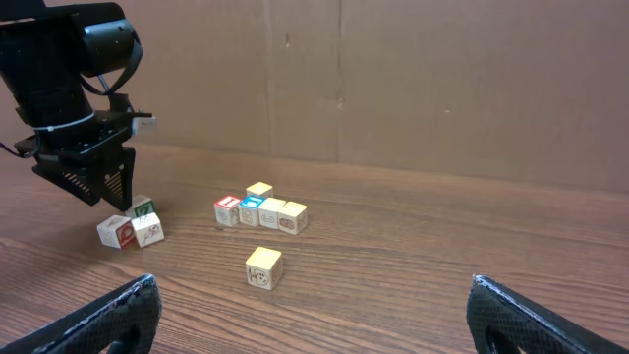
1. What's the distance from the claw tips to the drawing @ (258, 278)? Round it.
0.26 m
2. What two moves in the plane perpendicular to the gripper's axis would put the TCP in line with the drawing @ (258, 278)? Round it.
0.06 m to the left, 0.17 m down
